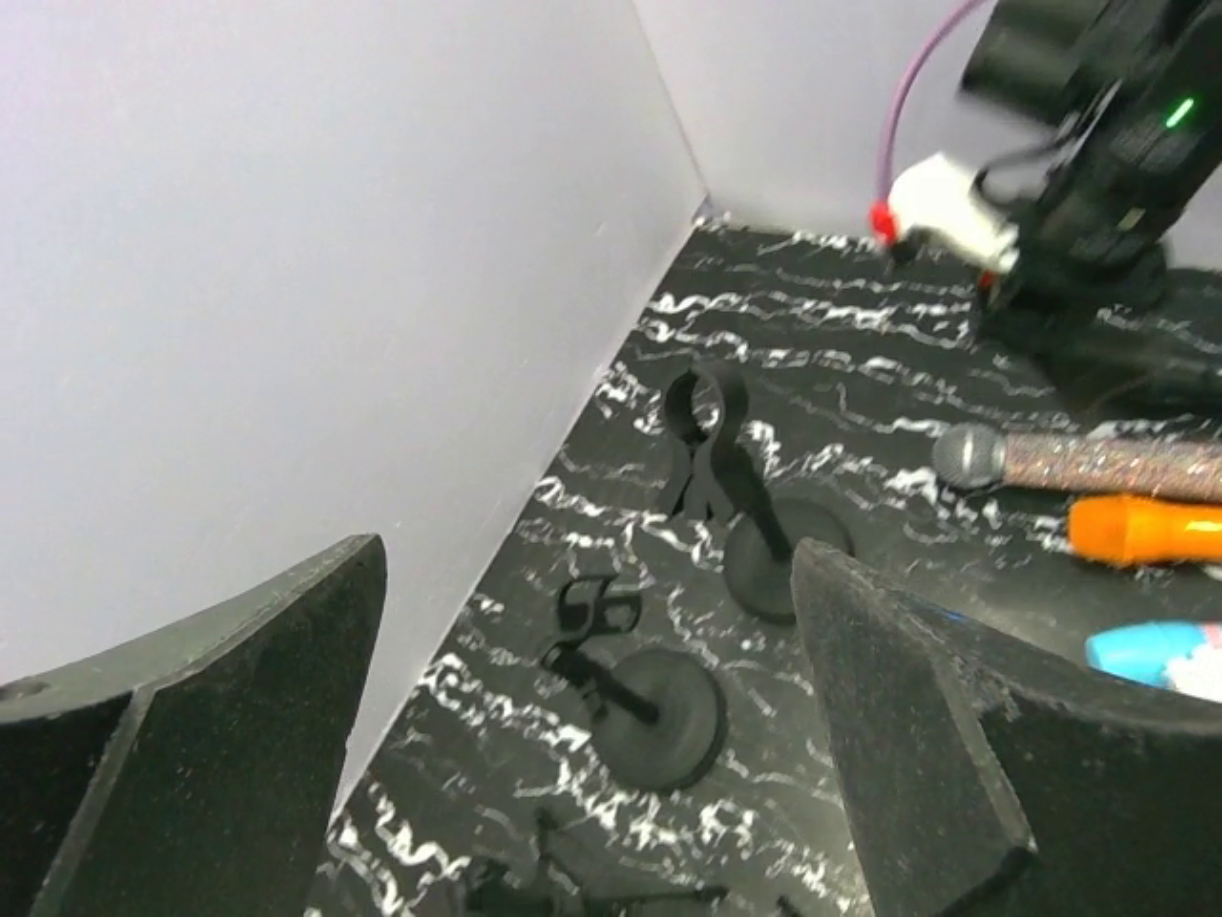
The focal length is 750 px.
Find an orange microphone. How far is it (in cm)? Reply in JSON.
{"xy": [1121, 530], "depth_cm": 50.0}
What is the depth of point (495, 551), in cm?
78.0
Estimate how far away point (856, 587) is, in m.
0.117
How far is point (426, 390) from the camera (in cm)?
66.6
